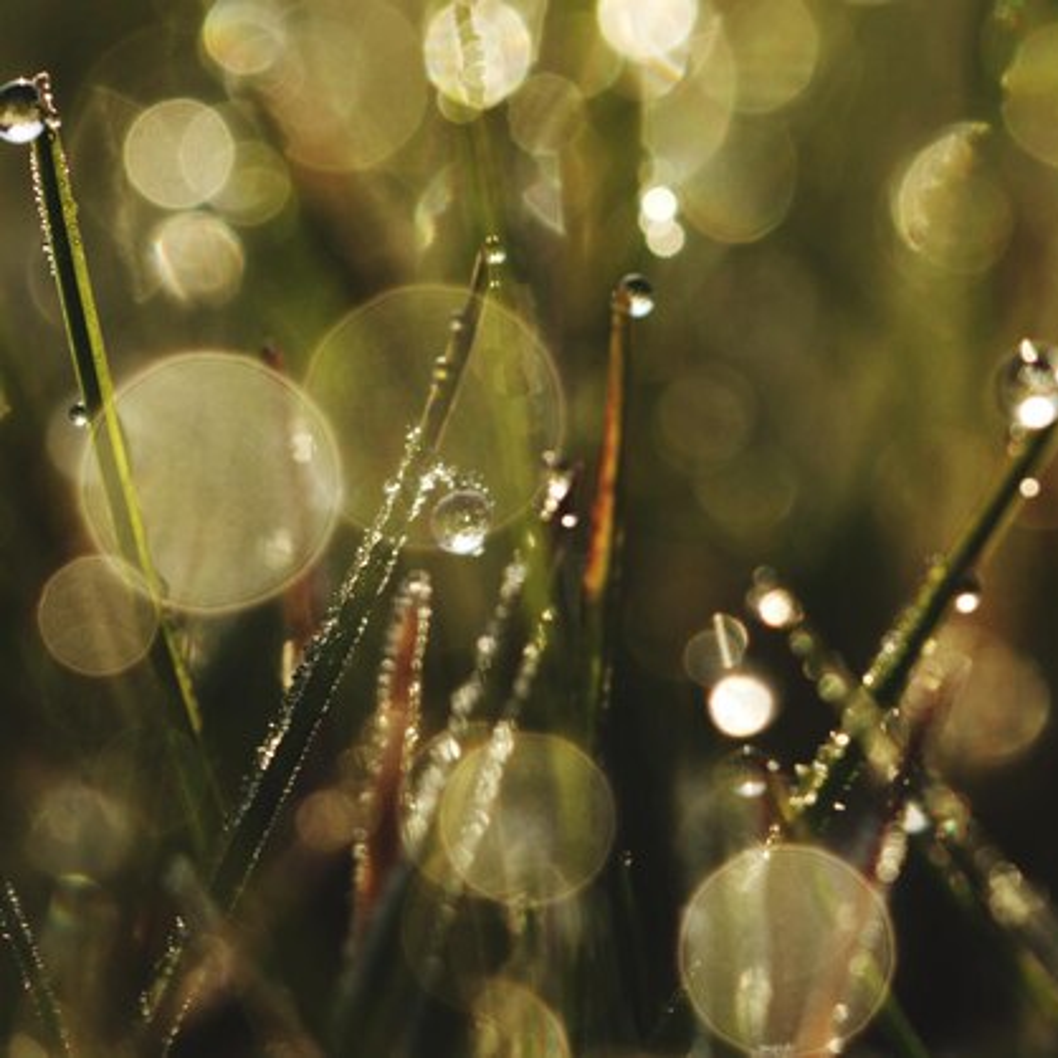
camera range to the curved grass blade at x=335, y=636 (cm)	11.1
